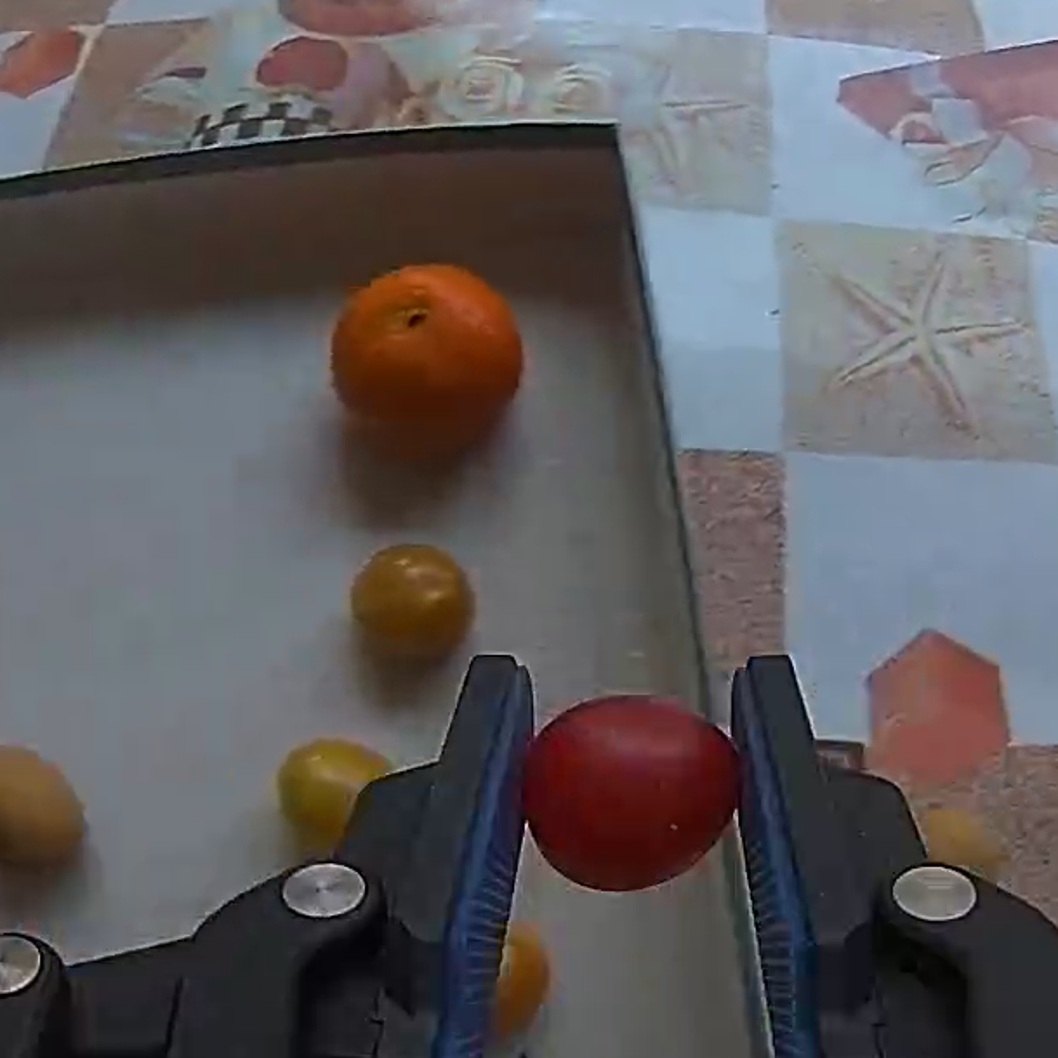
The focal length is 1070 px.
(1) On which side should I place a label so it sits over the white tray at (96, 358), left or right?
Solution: left
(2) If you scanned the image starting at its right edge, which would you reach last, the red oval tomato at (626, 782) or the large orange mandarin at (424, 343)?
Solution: the large orange mandarin
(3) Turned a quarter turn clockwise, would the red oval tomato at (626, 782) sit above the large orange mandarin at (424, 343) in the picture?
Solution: no
